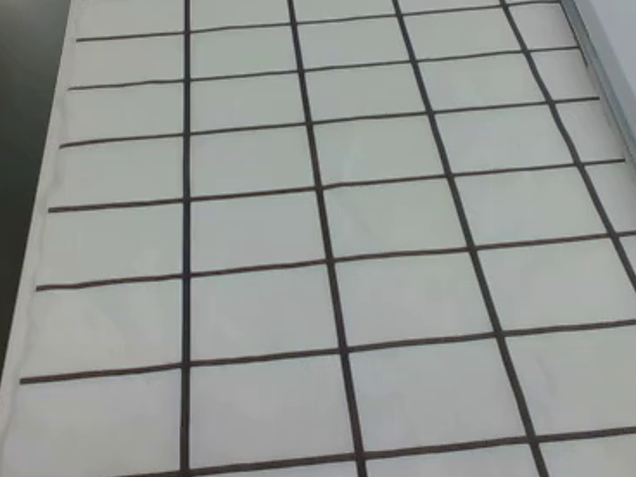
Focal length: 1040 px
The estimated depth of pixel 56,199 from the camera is 41.6cm.
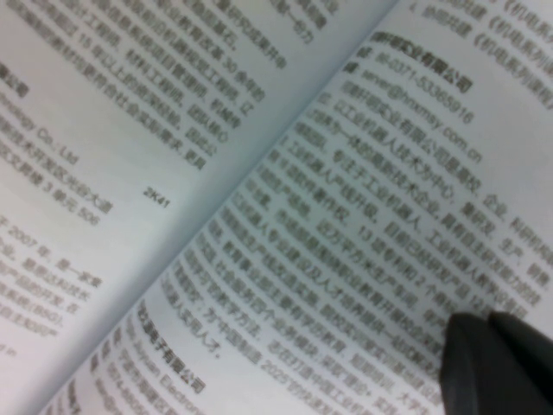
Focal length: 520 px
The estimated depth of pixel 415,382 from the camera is 12.0cm.
